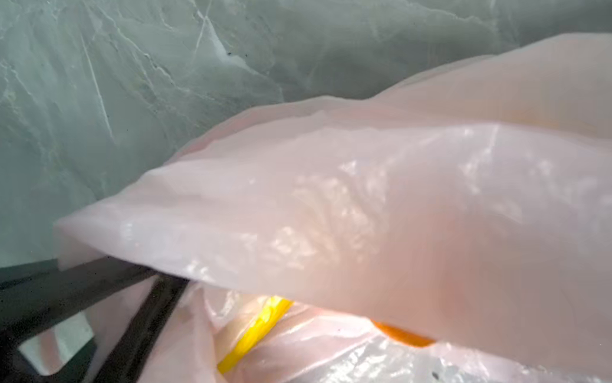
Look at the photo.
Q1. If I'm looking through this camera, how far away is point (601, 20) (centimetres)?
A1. 15.6 centimetres from the camera.

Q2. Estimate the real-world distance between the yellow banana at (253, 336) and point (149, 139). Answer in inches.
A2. It's about 4.4 inches.

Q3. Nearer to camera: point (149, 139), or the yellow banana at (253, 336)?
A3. Should be the yellow banana at (253, 336).

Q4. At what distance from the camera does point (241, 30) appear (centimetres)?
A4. 20.7 centimetres.

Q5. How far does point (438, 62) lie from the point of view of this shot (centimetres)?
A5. 17.5 centimetres from the camera.

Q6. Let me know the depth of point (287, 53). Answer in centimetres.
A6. Roughly 19.8 centimetres.

